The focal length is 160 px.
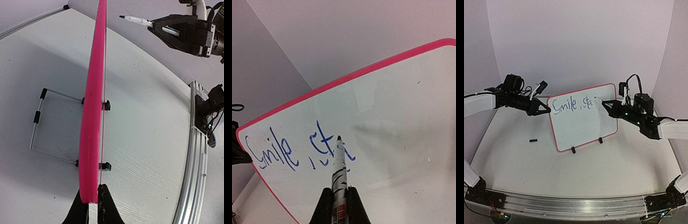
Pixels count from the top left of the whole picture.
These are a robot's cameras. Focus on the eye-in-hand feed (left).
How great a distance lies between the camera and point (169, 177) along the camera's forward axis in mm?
397

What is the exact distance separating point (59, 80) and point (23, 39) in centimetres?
20.9

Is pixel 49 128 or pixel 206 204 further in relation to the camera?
pixel 206 204

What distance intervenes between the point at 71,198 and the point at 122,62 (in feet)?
1.55

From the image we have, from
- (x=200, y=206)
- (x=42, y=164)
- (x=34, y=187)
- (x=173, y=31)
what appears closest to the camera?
(x=173, y=31)

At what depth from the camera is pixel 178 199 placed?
1.225 ft

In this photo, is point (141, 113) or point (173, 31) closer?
point (173, 31)

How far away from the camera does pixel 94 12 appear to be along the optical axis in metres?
0.67

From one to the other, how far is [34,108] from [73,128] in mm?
101

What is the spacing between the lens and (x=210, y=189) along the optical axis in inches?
17.11

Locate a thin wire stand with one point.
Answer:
[37,117]

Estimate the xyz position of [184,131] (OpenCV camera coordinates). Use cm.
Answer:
(26.0, 6.9, 52.4)

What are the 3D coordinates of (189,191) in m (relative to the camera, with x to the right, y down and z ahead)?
(0.232, 0.231, 0.392)

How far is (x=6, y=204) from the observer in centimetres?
20.8

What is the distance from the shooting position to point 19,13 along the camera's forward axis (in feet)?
1.41

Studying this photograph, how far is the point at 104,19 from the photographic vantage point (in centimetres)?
9.5

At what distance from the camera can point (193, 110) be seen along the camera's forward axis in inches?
23.70

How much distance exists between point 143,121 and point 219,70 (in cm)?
51.5
